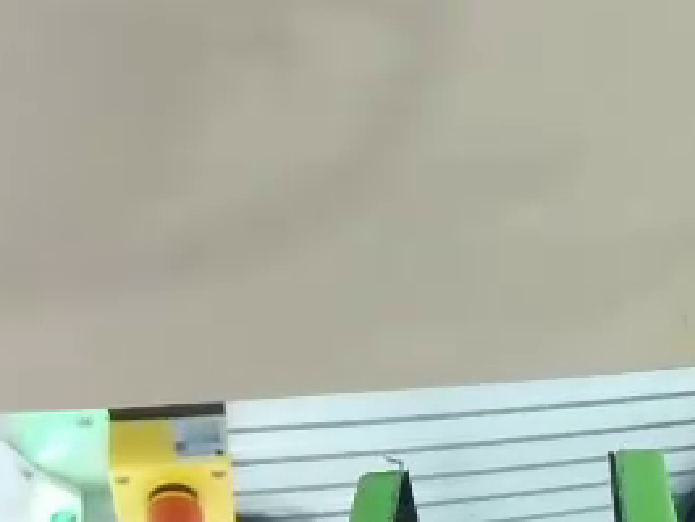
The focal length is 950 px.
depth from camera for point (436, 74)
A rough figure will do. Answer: 34 centimeters, roughly.
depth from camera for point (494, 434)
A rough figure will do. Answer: 66 centimeters, roughly.
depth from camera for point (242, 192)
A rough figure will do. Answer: 36 centimeters, roughly.
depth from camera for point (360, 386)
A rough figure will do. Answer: 42 centimeters, roughly.
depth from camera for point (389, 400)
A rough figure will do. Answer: 62 centimeters, roughly.
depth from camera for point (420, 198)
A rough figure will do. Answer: 37 centimeters, roughly.
